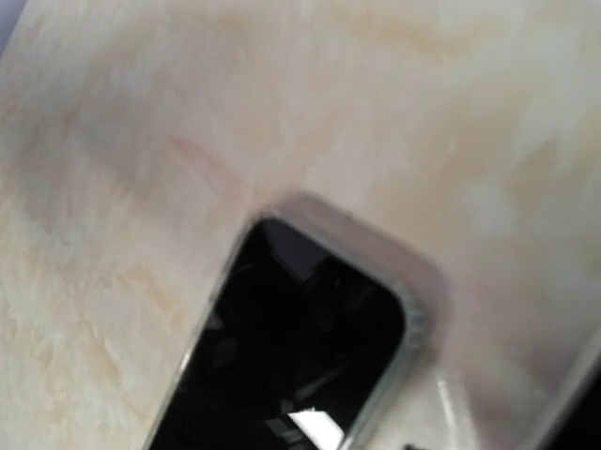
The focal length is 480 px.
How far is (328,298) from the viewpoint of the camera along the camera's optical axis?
14.7 centimetres

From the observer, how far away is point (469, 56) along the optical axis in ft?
0.460

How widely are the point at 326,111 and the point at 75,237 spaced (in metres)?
0.180

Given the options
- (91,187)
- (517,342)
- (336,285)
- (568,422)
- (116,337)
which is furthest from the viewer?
(91,187)

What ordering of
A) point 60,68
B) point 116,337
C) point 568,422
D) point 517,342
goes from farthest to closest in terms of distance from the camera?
point 60,68 → point 116,337 → point 517,342 → point 568,422

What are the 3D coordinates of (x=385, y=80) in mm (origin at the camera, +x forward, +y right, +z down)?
(158, 31, -50)

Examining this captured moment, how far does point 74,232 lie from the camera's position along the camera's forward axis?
0.272m

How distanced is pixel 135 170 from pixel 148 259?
0.052 metres

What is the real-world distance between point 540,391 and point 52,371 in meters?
0.260

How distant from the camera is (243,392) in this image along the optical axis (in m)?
0.160

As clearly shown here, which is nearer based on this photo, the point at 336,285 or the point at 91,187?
the point at 336,285

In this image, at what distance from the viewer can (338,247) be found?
15.6 cm

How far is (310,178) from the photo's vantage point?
0.170 m

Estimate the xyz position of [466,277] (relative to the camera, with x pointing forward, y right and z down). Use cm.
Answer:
(13.0, 4.8, 1.5)

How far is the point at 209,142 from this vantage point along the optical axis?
0.686 feet

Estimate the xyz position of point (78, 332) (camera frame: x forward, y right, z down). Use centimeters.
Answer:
(24.9, -12.1, 5.9)

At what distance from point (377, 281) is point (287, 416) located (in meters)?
0.053

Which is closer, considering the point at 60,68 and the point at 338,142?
the point at 338,142

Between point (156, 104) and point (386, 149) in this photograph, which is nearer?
point (386, 149)

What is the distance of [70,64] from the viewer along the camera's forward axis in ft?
1.094

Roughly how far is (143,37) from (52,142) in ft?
0.371

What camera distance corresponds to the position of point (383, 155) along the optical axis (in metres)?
0.154
